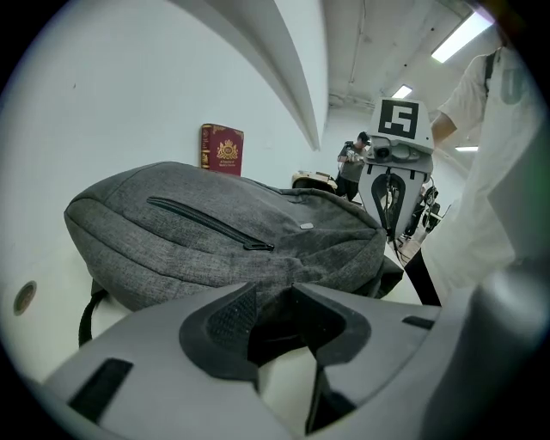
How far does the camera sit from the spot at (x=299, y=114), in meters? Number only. 1.228
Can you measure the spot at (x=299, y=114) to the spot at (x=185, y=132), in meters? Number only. 1.435
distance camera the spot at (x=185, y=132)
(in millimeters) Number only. 290
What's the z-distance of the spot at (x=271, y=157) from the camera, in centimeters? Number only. 91.0
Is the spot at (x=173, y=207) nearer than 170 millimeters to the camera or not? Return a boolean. true
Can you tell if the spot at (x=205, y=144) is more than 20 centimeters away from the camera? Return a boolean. true
